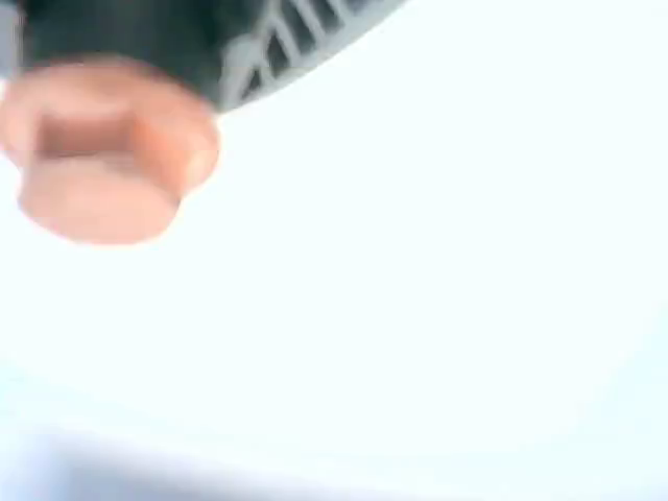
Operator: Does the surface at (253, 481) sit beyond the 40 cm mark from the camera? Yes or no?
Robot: No.
